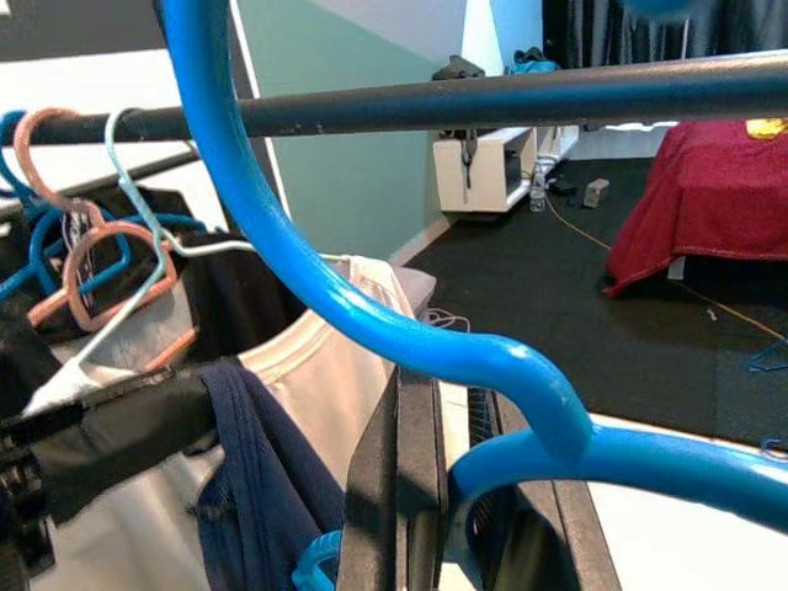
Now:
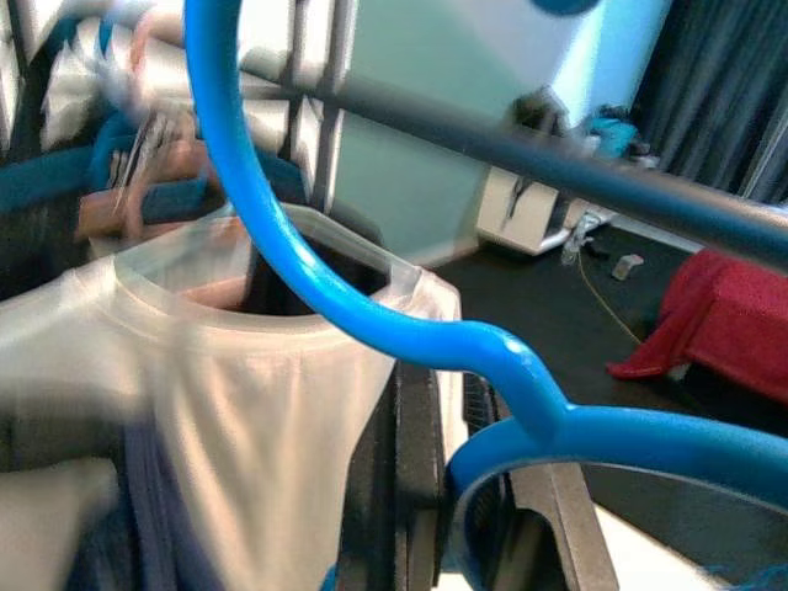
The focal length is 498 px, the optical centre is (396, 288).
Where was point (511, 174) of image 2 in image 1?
[373, 139]
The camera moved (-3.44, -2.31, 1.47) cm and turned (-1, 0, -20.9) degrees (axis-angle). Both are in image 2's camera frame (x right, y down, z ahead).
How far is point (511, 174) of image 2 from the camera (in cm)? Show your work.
Same point in image 1: (373, 139)
Lens distortion: small
Without the rotation = (373, 139) rotated by (1, 0, 20.9) degrees = (429, 131)
Shift in x = 429 − 511 = -82 px
Pixels from centre = 429 − 396 = 33 px
Depth = (focal length × move right − pixels from centre × move ahead) ÷ shift = (498 × (-3.44) − 33 × 1.47) ÷ (-82) = (-1713.12 − 48.51) ÷ (-82) = -1761.63 ÷ (-82) = 21.5 cm
